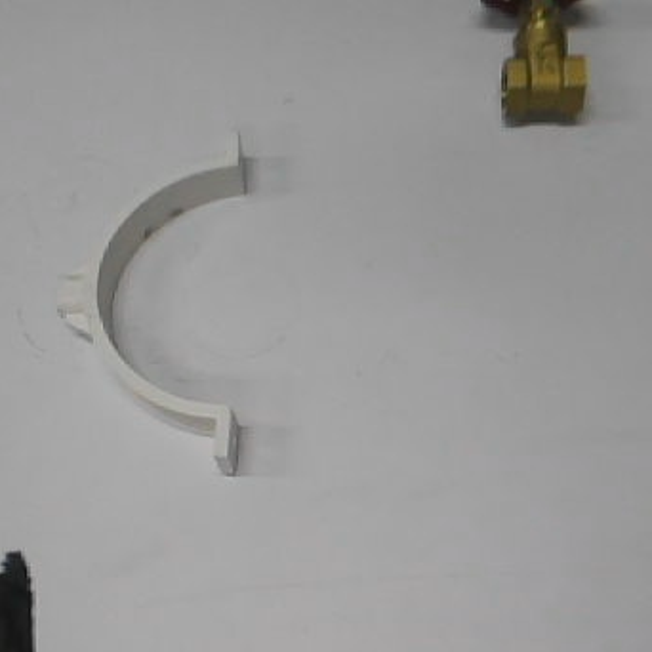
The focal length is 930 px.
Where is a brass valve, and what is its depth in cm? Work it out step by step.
Location: (544, 79)
Opposite edges: (508, 59), (586, 59)
Size in pixels = 586 - 508 = 78 px
True size ≈ 3.3 cm
Distance = focal length × true size / size in pixels = 930 × 3.3 / 78 = 39.3 cm
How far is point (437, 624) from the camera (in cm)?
32.9
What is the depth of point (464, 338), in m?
0.38
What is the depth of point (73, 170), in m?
0.42
